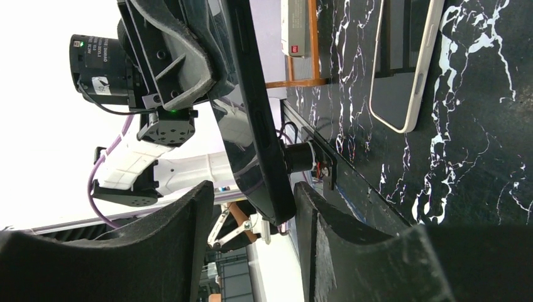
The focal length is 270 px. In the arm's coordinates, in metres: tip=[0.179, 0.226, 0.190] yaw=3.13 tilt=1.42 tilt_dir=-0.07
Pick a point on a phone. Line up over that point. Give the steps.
Phone: pixel (410, 17)
Going straight down, the gripper lands at: (530, 149)
Gap right in the image: about -0.139 m
Gap up in the image: about 0.028 m
Image right, in the arm's axes = (cos(yaw), sin(yaw)) = (cos(3.13), sin(3.13)) = (-1.000, 0.012)
Image up, in the arm's axes = (-sin(yaw), cos(yaw)) = (-0.012, -1.000)
Move = gap right * image right + gap up * image up = -0.139 * (-1.000, 0.012) + 0.028 * (-0.012, -1.000) = (0.139, -0.030) m
New position = tip + move = (0.179, 0.226) + (0.139, -0.030) = (0.318, 0.196) m
Length of the move = sqrt(0.139^2 + (-0.030)^2) = 0.142 m
Lined up to begin with (within 0.02 m)? 0.142 >= 0.02, so no
